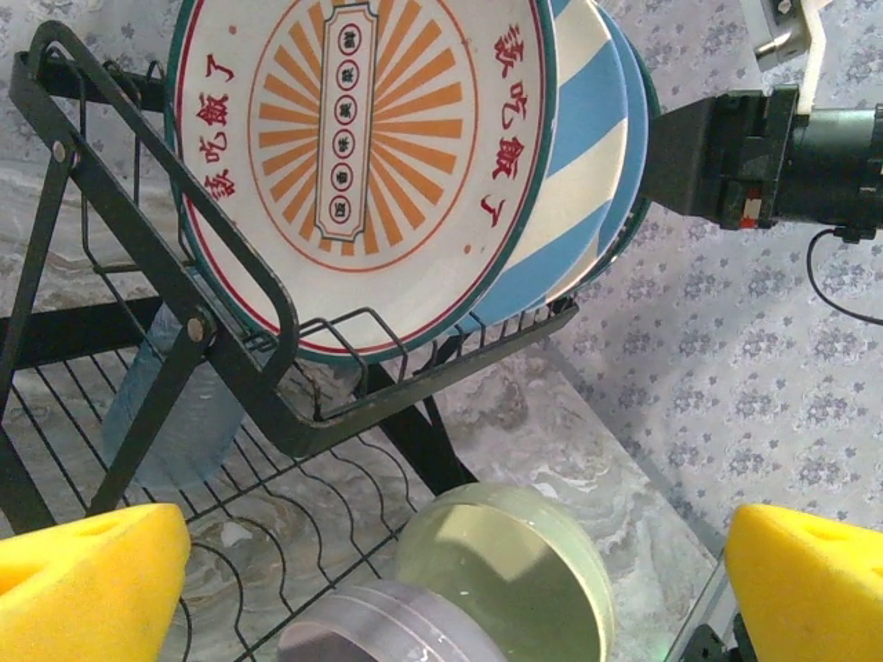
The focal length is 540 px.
Operator: Because of the dish rack @ 65,357, which side of the frame is the safe lane, right or left?
Robot: right
Operator: Suppose the dish rack @ 65,357 gets nudged to the right in the picture; would it end up more centred?
Robot: yes
